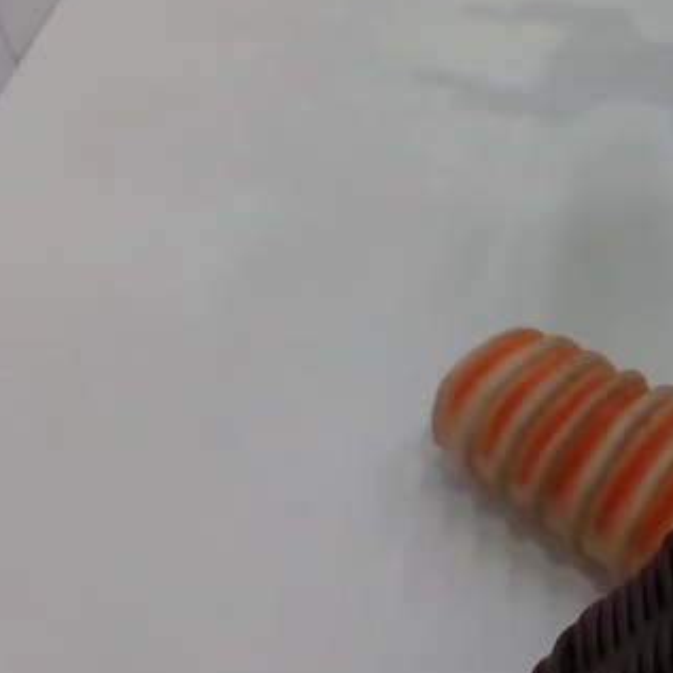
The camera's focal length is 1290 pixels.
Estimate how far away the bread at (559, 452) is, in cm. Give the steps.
Physical span ~ 6.6 cm
Opposite edges: (523, 514), (612, 365)
Apparent span = sqrt((612 - 523)**2 + (514 - 365)**2) = 174 px
Distance from the camera = focal length * physical span / apparent span = 1290 * 6.6 / 174 = 48.9 cm
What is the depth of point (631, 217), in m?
0.63
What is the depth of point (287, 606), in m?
0.48
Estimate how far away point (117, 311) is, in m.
0.62
